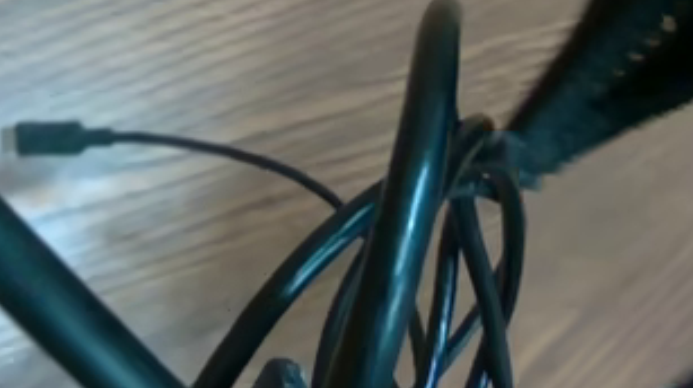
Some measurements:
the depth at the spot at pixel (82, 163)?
Roughly 305 millimetres.
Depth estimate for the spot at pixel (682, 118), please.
It's about 504 millimetres away.
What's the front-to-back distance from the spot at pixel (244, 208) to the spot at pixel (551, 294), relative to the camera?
76 millimetres behind.
